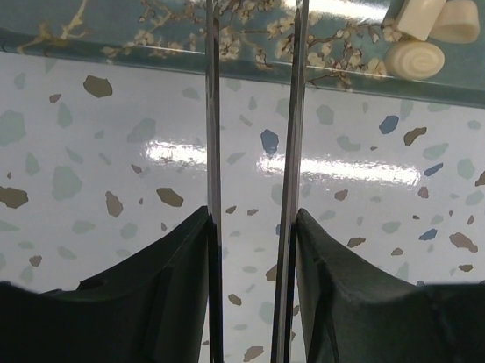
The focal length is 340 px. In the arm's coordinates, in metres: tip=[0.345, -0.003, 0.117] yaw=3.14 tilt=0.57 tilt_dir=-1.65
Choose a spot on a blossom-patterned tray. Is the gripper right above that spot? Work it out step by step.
Blossom-patterned tray: pixel (123, 3)
Where the gripper would land: (252, 150)
Gap right in the picture: about -0.079 m
Gap up in the picture: about 0.097 m
Picture right, in the arm's axes = (cos(yaw), sin(yaw)) = (cos(3.14), sin(3.14)) = (-1.000, 0.002)
Picture up, in the arm's axes = (-sin(yaw), cos(yaw)) = (-0.002, -1.000)
Move = gap right * picture right + gap up * picture up = -0.079 * (-1.000, 0.002) + 0.097 * (-0.002, -1.000) = (0.079, -0.097) m
New position = tip + move = (0.345, -0.003) + (0.079, -0.097) = (0.424, -0.100) m
Length of the move = sqrt(0.079^2 + (-0.097)^2) = 0.125 m
Lined up (within 0.02 m)? 0.125 >= 0.02, so no
